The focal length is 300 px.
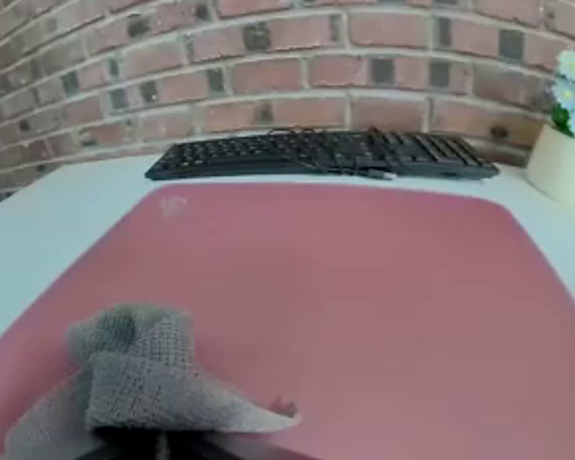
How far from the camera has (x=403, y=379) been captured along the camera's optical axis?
145 millimetres

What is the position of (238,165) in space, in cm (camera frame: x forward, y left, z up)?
(37.2, 5.7, 8.0)

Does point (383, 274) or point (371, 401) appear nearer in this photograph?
point (371, 401)

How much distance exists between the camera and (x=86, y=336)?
0.105 meters

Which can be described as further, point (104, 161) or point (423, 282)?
point (104, 161)

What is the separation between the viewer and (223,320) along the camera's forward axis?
0.560 ft

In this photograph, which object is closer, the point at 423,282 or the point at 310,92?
the point at 423,282

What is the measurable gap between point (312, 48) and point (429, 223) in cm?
30.5

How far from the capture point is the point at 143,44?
42.8 cm

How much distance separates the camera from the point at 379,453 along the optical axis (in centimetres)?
11.2

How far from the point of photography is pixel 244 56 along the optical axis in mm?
442

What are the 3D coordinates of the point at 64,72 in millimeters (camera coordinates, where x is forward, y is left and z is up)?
(441, 391, 329)

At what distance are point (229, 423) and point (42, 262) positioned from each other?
0.801 feet

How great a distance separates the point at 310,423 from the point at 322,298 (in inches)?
3.23

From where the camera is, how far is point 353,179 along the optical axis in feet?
1.194

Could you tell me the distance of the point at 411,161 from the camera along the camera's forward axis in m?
0.363

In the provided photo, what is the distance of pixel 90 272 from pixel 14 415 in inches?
5.16

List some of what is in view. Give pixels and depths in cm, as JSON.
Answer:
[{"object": "black keyboard", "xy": [322, 155], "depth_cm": 37.7}]
